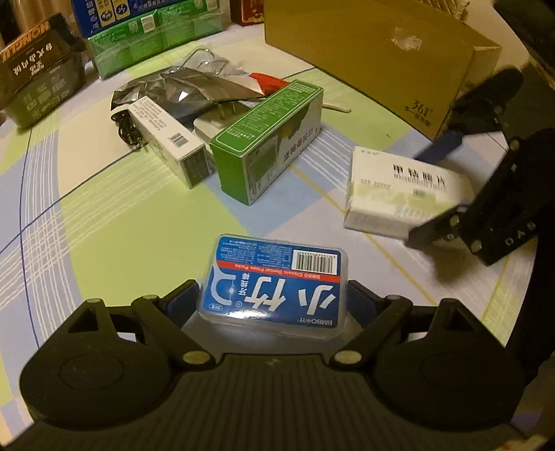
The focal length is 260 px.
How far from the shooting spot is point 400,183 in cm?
17.9

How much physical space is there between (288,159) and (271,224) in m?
0.06

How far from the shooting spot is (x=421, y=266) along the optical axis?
17.5 cm

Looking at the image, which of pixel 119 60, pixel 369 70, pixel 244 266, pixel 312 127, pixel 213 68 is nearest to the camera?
pixel 244 266

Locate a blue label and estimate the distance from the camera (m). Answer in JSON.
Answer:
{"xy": [273, 281], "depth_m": 0.132}

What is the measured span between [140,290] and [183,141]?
0.398 feet

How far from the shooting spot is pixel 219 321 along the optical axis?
124mm

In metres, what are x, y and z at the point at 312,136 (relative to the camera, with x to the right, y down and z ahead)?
(0.037, -0.082, 0.238)

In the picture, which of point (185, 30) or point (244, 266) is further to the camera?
point (185, 30)

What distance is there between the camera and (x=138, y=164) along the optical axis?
0.23m

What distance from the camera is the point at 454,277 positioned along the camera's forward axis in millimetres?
169

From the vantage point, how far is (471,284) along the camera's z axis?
164 mm

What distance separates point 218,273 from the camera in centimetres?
13.5

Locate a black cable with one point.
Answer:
(127,132)

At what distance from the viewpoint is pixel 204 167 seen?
209 mm

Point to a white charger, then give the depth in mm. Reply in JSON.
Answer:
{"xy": [215, 121], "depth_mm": 222}

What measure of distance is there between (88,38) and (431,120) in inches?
20.27

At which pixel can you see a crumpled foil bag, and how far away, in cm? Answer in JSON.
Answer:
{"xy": [187, 86], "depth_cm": 20.7}

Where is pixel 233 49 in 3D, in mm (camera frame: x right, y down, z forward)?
(-67, -294, 365)

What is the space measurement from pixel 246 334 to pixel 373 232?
0.12 meters

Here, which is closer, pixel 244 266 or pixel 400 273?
pixel 244 266

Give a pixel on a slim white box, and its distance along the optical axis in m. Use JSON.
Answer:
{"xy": [166, 138], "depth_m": 0.197}

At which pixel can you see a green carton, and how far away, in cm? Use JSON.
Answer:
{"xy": [263, 138], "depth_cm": 17.0}
